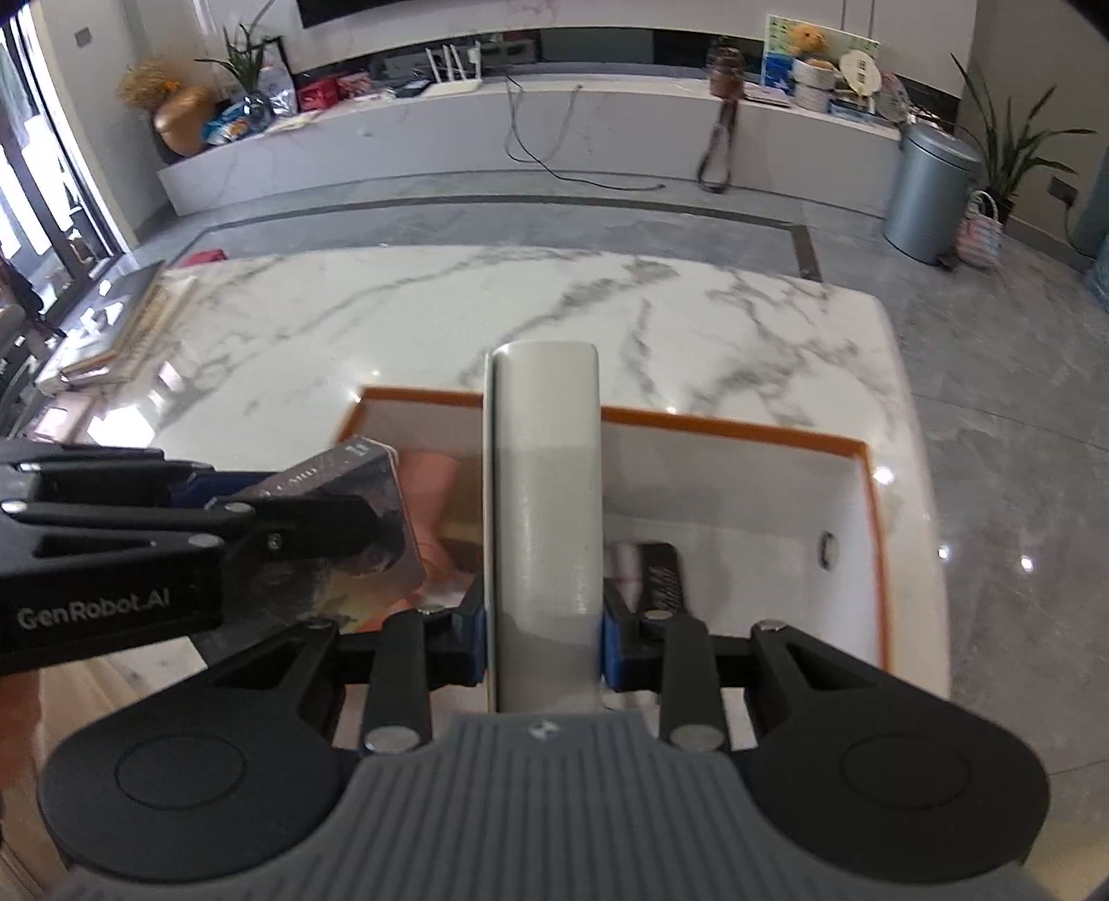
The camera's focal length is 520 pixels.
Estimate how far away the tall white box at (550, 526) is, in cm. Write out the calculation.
Physical size ≈ 2.7 cm
Edge pixels: (486, 528), (602, 525)
Apparent size = √((602 - 486)² + (528 - 525)²) = 116 px
Depth = focal length × physical size / apparent size = 520 × 2.7 / 116 = 12.1 cm
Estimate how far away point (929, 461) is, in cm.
82.4
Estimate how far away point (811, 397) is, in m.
0.42
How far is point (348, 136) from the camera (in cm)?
157.8
